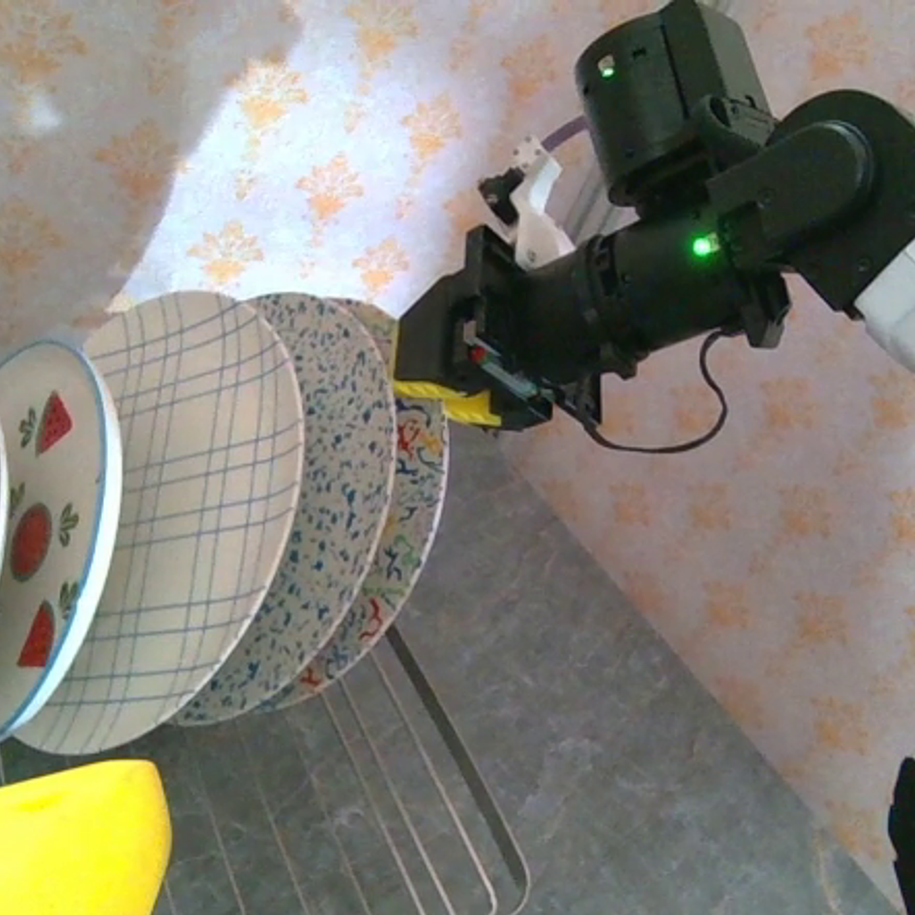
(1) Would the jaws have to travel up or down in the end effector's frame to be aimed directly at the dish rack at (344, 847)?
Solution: Down
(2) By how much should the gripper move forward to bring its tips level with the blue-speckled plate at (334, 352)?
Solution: ~14.7 in
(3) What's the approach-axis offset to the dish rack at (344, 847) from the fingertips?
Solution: ~10.6 in
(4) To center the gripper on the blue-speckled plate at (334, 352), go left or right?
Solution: Left
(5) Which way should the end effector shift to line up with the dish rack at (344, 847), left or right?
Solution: Left
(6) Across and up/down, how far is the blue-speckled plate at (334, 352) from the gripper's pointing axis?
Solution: Left: 4.3 in and down: 2.1 in
